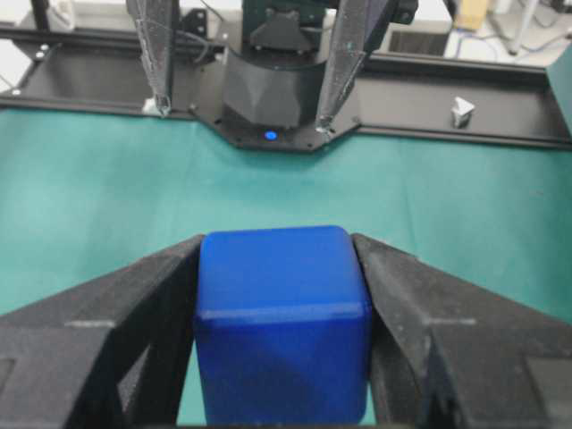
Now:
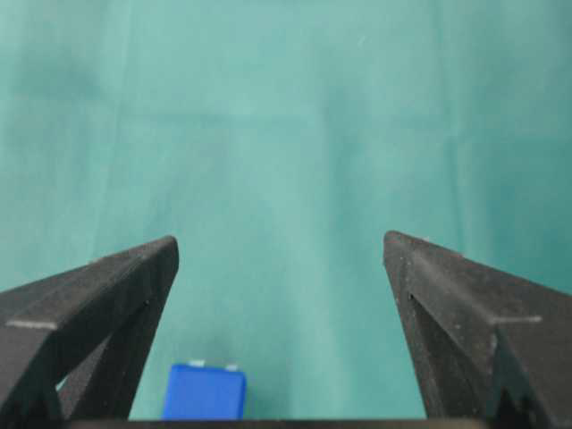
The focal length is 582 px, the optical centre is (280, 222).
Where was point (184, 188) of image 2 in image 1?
hidden
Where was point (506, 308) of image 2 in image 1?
on the gripper
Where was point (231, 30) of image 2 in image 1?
[239, 205]
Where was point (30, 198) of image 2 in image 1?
hidden
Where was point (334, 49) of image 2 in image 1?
[319, 218]
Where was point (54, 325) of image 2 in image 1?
on the gripper
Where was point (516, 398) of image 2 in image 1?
on the gripper
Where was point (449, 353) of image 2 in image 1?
on the gripper
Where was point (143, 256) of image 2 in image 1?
on the gripper
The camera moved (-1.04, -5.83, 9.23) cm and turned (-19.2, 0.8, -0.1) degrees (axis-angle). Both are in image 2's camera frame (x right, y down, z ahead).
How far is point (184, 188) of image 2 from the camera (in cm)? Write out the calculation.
Match in image 1: hidden, so can't triangulate
Depth by eye ≈ 39.8 cm
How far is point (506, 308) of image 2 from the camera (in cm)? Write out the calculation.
Match in image 1: it moves with the camera, so can't triangulate
Depth by eye ≈ 9.4 cm
